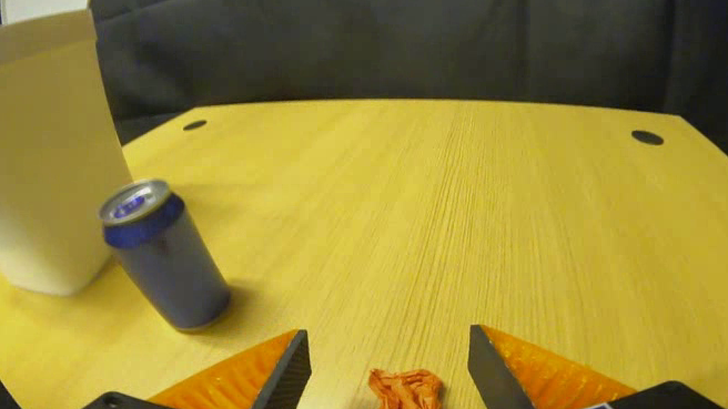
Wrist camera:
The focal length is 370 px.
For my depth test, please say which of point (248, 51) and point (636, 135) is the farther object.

Point (248, 51)

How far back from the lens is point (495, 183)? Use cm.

40.5 centimeters

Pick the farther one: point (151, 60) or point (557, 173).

Point (151, 60)

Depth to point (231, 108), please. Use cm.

86.6 centimeters

